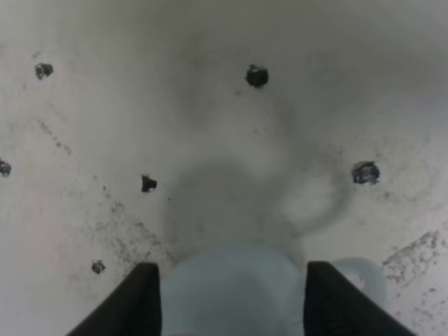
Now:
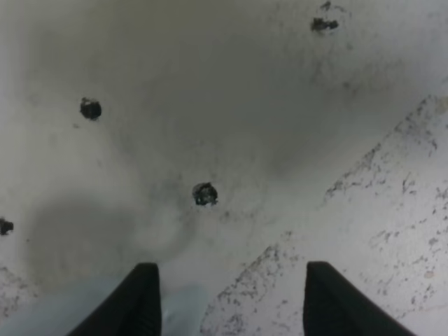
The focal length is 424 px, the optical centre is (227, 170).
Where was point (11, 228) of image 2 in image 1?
[154, 186]
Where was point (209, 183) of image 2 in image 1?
[372, 162]
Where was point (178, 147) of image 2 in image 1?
[344, 122]
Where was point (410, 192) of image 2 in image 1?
out of view
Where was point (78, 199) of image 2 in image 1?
[227, 164]
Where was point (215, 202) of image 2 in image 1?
[376, 182]
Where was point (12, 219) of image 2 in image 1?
[156, 178]
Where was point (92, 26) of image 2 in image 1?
out of view
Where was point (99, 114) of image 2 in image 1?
[265, 82]
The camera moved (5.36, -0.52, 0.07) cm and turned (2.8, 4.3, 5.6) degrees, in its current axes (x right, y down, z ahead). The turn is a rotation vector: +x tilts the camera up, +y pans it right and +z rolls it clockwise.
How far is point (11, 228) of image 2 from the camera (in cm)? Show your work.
Match in image 1: (154, 186)
Lens distortion: small
Without the rotation = (154, 186) rotated by (-2.8, -4.3, -5.6) degrees = (123, 216)
Shift in x = 123 − 11 = 112 px
Pixels from centre = 123 − 227 = -104 px
Depth = (focal length × move right − pixels from centre × move ahead) ÷ shift = (424 × 5.36 − (-104) × 0.07) ÷ 112 = (2272.64 − (-7.28)) ÷ 112 = 2279.92 ÷ 112 = 20.4 cm
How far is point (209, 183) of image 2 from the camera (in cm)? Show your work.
Match in image 1: (372, 162)
Lens distortion: small
Without the rotation = (372, 162) rotated by (-2.8, -4.3, -5.6) degrees = (337, 170)
Shift in x = 337 − 209 = 128 px
Pixels from centre = 337 − 227 = 110 px
Depth = (focal length × move right − pixels from centre × move ahead) ÷ shift = (424 × 5.36 − 110 × 0.07) ÷ 128 = (2272.64 − 7.7) ÷ 128 = 2264.94 ÷ 128 = 17.7 cm
